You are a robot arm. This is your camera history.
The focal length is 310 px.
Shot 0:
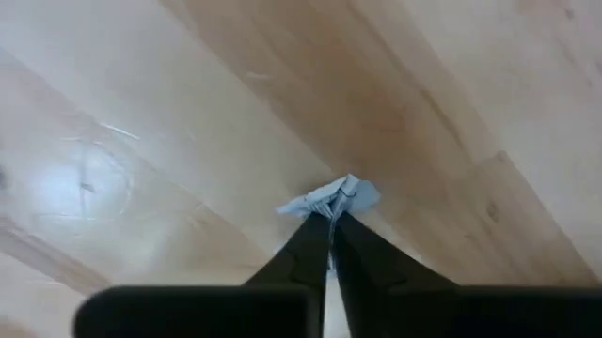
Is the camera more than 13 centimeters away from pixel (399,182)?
no
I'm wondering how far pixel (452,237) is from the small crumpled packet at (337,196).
4 centimeters
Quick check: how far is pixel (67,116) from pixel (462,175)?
11 centimeters
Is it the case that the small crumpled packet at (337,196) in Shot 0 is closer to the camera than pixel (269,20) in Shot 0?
no
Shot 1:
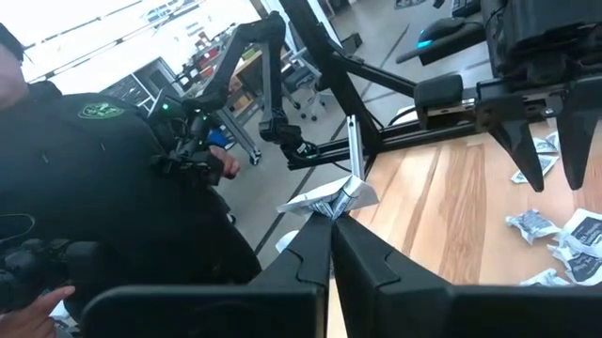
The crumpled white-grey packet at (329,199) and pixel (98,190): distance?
61 centimeters
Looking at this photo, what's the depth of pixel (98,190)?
57 centimeters
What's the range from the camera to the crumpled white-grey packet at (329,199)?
10 centimeters
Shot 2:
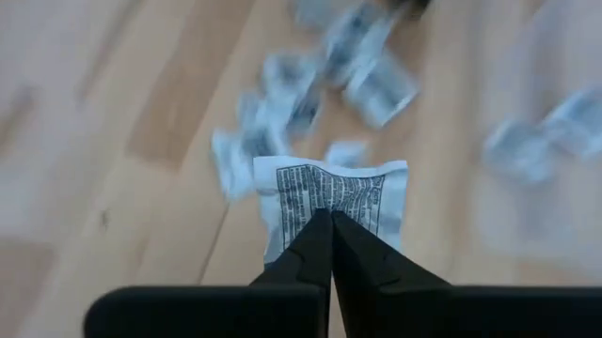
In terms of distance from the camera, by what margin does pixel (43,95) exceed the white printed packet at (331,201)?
12 centimeters
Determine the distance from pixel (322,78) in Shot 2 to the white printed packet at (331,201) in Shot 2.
17 centimeters
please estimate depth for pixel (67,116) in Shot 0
9 centimeters
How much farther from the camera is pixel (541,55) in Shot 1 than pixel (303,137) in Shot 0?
15 centimeters
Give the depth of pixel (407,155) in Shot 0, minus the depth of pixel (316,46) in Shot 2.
-19 centimeters
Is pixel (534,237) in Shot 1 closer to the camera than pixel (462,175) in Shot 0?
no
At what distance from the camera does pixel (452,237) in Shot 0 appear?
10 centimeters
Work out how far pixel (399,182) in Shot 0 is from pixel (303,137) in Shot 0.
3 centimeters
